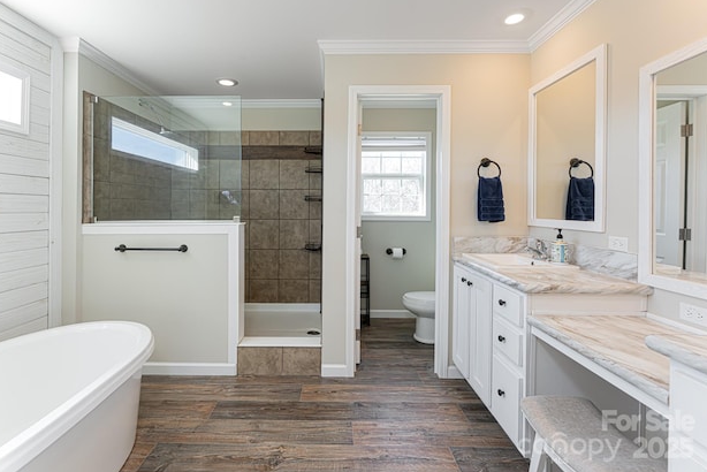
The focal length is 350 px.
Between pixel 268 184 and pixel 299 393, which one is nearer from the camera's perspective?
pixel 299 393

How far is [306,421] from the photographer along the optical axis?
2092 mm

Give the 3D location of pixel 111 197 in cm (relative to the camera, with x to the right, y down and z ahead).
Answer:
(-193, -31, 276)

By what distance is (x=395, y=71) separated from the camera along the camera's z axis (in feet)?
8.45

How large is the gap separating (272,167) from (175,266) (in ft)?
5.60

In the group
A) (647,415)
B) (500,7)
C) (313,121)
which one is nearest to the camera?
(647,415)

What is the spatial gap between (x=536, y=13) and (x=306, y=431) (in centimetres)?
288

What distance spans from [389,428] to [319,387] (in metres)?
0.66

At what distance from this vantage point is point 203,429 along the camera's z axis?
2.02 metres

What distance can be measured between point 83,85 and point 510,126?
3.23m

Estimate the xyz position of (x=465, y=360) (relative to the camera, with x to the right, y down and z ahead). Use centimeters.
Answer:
(77, 85, 238)

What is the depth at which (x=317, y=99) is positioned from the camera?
3.82m

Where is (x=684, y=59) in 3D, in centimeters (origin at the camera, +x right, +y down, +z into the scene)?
(136, -73, 142)

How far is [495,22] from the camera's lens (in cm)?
226

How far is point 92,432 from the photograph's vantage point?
4.68 feet

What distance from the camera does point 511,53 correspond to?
8.43ft

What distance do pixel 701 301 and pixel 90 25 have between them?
3.65 metres

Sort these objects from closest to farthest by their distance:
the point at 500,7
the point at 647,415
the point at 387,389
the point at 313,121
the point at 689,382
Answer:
1. the point at 689,382
2. the point at 647,415
3. the point at 500,7
4. the point at 387,389
5. the point at 313,121

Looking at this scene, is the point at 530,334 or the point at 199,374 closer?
the point at 530,334

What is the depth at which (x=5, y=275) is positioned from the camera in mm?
2158

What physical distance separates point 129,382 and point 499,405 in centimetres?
189

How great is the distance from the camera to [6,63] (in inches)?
82.8
